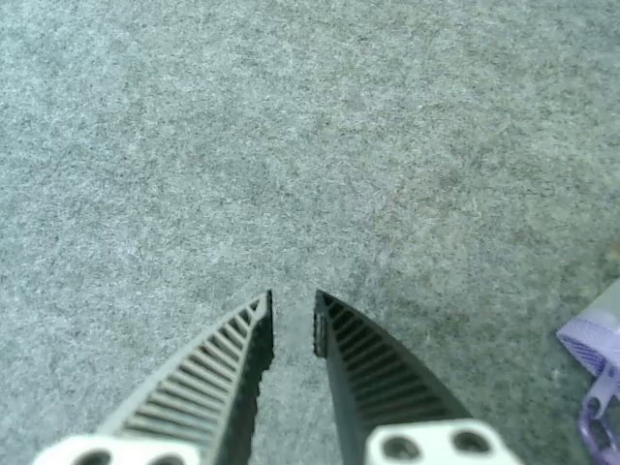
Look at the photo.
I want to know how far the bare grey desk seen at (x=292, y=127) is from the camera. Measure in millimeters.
209 mm
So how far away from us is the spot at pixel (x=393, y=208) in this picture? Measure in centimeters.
20.0 cm
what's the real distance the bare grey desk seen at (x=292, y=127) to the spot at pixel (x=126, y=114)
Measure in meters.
0.081 m
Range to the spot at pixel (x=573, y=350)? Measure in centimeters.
18.1 cm
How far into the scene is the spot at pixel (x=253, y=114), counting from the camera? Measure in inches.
8.3 in
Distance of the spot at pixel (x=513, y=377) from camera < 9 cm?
No
